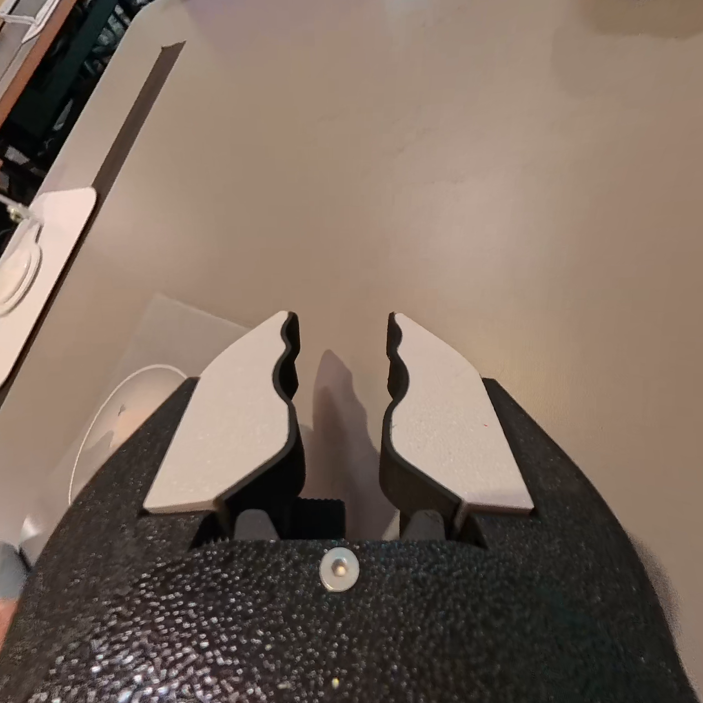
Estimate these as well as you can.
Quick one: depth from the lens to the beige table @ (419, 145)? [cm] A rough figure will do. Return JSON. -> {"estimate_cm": 18}
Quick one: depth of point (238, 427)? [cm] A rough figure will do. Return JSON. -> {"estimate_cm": 8}
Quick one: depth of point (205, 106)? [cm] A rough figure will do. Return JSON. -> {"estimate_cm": 30}
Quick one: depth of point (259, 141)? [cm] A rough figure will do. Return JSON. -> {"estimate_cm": 25}
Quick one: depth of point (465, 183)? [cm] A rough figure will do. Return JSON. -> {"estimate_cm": 16}
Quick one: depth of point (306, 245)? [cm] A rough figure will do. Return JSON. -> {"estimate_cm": 20}
